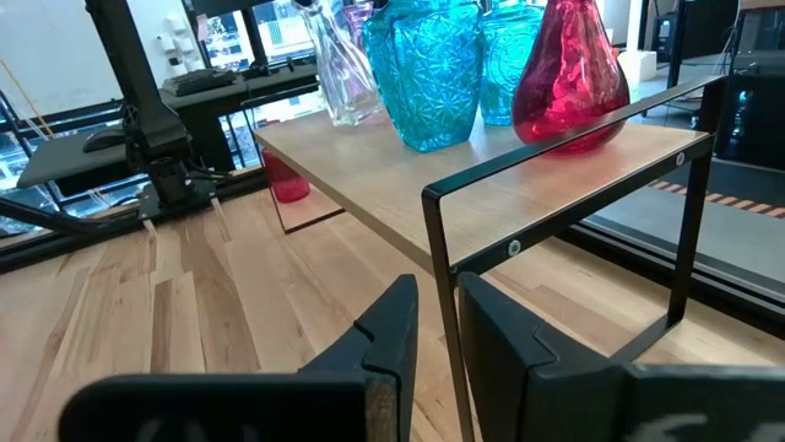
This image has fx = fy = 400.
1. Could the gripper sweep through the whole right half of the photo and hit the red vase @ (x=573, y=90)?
Yes.
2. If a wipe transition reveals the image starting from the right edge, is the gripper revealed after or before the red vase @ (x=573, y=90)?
After.
